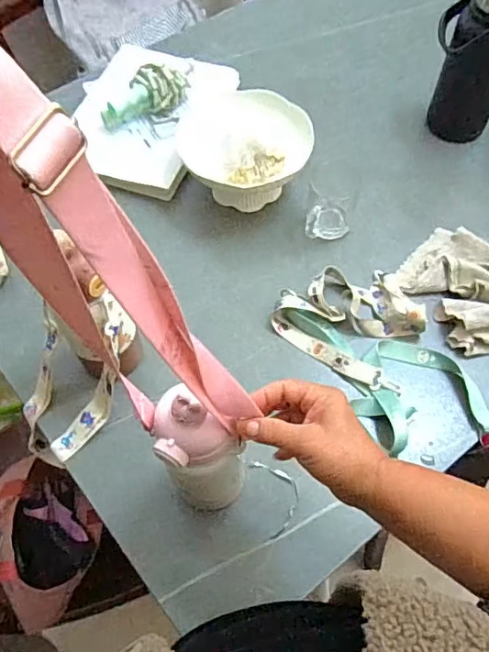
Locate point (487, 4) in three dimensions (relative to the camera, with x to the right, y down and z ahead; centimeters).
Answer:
(32.0, -41.8, 73.8)

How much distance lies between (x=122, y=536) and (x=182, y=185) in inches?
20.58

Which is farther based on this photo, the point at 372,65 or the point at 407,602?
the point at 372,65

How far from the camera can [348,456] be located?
40.6cm

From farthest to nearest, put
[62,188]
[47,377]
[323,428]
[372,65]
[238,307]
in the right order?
[372,65], [238,307], [47,377], [323,428], [62,188]

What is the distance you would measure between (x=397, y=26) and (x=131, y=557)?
3.293 ft

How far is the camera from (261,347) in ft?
2.35

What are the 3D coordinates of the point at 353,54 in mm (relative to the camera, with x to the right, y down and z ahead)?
(192, -469, 982)

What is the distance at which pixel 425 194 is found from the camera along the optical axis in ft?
2.75

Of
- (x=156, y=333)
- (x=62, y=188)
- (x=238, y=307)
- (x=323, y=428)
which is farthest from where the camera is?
(x=238, y=307)

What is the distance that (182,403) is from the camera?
16.87 inches

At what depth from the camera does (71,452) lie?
652 mm

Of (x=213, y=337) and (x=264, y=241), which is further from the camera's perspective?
(x=264, y=241)

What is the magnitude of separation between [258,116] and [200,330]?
0.993 feet

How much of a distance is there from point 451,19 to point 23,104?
0.79 meters

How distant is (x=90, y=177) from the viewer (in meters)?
0.23

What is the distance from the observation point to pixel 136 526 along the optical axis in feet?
1.96

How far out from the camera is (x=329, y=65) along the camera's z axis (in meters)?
0.97

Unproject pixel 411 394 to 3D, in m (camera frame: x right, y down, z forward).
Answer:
(0.215, 0.090, 0.677)

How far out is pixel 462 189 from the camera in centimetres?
84.0

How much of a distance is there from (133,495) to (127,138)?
22.28 inches

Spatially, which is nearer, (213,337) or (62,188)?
(62,188)

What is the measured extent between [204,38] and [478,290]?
0.71 meters
